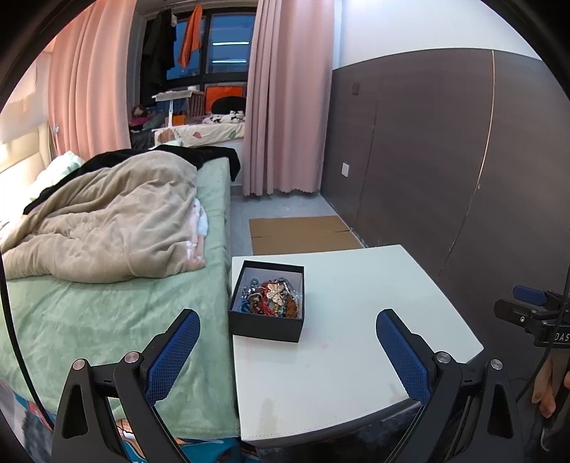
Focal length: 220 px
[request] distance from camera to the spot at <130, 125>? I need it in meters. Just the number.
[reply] 1.615
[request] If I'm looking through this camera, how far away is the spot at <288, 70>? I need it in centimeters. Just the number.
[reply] 126.1
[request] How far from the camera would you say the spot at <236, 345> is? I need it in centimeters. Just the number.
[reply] 30.0
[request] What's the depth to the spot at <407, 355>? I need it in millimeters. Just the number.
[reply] 71
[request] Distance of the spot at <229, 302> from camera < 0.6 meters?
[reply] Yes.
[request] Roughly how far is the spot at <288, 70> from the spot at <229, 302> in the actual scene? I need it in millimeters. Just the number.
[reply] 1685
